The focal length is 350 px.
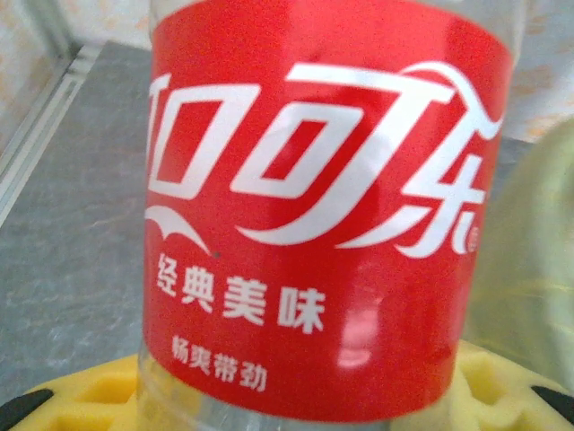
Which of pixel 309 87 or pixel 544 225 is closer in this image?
pixel 309 87

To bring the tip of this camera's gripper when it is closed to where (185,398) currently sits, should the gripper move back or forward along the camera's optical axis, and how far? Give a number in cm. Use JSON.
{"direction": "back", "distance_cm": 3.5}

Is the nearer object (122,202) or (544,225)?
(544,225)

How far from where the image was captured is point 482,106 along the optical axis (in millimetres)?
54

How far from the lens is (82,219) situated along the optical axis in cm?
39.8

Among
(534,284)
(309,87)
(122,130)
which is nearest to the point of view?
(309,87)

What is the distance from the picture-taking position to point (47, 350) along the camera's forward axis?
34.1cm

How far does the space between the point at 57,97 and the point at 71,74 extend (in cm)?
4.5

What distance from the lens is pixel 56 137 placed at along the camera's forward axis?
435 mm

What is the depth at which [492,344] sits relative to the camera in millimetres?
146

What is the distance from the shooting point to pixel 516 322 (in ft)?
0.44

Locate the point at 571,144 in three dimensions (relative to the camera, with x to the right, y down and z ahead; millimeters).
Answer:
(130, -32, 157)

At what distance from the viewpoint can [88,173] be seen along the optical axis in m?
0.42

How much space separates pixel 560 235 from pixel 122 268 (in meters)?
0.38

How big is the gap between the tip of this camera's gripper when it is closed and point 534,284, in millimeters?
100

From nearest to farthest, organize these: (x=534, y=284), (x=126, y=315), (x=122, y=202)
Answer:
(x=534, y=284)
(x=126, y=315)
(x=122, y=202)

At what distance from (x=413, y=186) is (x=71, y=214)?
0.43 metres

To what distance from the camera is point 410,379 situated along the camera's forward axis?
54 millimetres

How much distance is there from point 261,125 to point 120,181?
42.2cm

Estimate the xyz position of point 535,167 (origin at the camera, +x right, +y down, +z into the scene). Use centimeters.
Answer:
(11.4, -2.2, 15.7)

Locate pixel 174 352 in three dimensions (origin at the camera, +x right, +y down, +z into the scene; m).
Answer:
(-0.018, 0.023, 0.058)

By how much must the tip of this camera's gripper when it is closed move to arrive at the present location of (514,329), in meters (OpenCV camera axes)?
(0.089, 0.009, 0.042)

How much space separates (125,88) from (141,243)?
0.23m

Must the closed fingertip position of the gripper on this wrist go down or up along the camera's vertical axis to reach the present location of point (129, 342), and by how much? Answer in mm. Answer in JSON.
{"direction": "down", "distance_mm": 93}

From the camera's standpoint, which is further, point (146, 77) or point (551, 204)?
point (146, 77)

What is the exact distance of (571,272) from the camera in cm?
12.6

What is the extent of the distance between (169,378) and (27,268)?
398 millimetres
